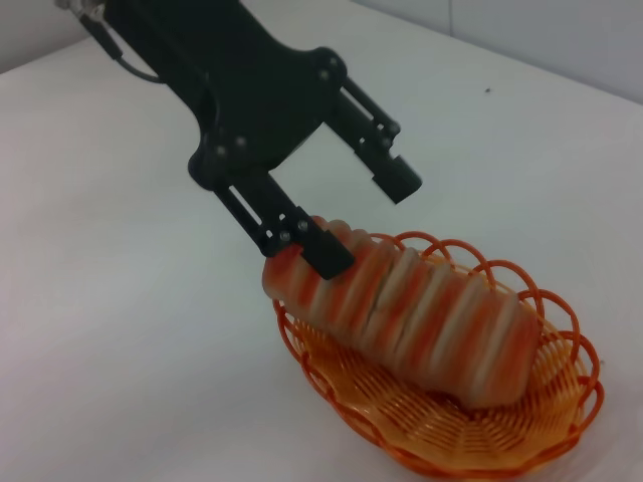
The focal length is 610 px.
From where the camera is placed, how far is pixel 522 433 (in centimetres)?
28.3

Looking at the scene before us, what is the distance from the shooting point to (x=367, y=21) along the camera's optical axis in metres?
0.706

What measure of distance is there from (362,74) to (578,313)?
35.4 cm

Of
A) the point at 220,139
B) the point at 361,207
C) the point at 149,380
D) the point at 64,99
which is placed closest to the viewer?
the point at 220,139

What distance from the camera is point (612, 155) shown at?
445 millimetres

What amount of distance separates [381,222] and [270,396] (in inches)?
6.10

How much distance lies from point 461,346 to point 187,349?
0.184 m

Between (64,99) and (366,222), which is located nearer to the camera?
(366,222)

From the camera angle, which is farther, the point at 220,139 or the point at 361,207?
the point at 361,207

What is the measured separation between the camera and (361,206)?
455mm

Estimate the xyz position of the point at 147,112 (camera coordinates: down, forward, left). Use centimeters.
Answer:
(-13.5, 63.9, 18.9)

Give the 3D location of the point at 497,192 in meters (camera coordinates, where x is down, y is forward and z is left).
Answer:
(-0.036, 0.438, -0.122)

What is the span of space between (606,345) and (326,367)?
0.151 meters

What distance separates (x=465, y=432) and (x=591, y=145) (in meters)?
0.268

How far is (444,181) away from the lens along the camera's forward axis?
1.503 feet

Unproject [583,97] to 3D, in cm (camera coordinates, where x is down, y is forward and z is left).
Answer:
(-11.9, 50.7, -21.0)

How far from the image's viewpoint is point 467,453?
0.278 metres

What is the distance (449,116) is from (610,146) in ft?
0.430

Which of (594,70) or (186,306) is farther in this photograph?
(594,70)

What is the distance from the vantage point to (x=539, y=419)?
28.6cm

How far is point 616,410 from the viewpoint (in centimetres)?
30.0

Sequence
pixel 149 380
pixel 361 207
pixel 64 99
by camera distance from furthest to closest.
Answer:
pixel 64 99 > pixel 361 207 > pixel 149 380

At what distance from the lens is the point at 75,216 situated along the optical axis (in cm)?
51.8
